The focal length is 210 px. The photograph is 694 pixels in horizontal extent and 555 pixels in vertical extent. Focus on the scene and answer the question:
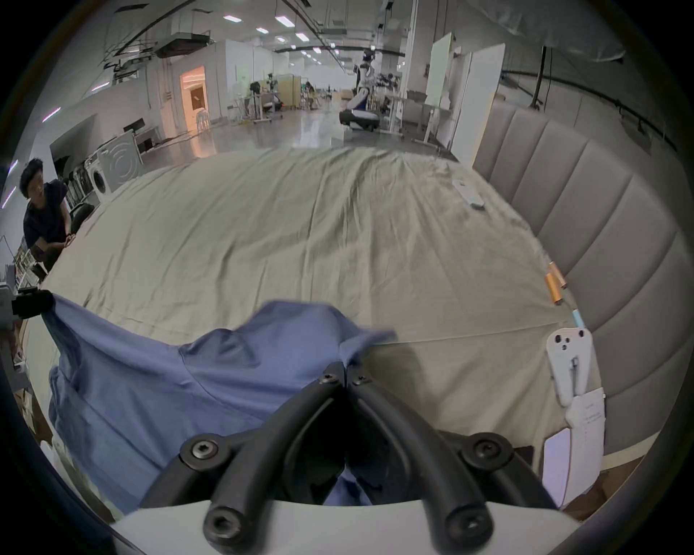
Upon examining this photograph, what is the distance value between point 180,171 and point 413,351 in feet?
3.313

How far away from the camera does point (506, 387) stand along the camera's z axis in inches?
7.55

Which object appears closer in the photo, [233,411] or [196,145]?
[233,411]

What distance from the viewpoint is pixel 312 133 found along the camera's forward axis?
9.454 feet

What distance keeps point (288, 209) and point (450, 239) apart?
0.328m

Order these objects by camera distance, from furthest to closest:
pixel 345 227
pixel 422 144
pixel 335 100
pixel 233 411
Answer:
1. pixel 335 100
2. pixel 422 144
3. pixel 345 227
4. pixel 233 411

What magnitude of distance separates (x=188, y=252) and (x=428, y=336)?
16.40 inches

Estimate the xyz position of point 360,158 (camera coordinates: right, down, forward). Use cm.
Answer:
(4.5, -40.2, 61.6)

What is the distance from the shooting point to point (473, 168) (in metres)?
0.702

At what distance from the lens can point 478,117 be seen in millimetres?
1587

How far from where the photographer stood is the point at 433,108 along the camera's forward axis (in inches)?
94.99

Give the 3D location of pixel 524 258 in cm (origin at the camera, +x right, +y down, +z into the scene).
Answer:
(40.4, -4.3, 35.3)

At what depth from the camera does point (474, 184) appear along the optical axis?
1.892 ft

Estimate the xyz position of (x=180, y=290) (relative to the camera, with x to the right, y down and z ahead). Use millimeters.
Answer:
(-261, 20, 253)

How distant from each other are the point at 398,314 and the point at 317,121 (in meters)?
4.921

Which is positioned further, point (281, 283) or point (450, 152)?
point (450, 152)

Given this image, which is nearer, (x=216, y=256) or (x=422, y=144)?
(x=216, y=256)

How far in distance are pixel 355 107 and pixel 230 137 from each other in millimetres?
2562

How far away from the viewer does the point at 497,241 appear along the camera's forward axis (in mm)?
380

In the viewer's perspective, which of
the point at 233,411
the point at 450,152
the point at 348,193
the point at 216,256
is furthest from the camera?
the point at 450,152

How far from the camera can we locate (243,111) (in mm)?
4173

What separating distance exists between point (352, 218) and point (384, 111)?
191.32 inches

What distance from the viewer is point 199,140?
10.765ft
